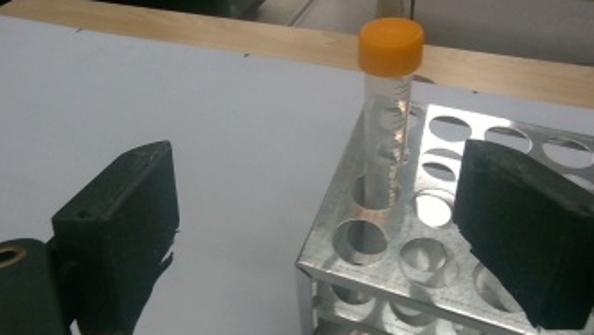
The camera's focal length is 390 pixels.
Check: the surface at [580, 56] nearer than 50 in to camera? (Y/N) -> N.
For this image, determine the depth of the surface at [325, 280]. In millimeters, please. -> 130 mm.
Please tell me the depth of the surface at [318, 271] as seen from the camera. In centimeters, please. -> 12.9 cm.
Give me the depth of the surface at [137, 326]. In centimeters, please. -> 18.9 cm.
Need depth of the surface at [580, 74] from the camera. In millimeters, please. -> 361 mm.
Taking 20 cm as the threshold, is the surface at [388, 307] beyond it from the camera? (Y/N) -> N.
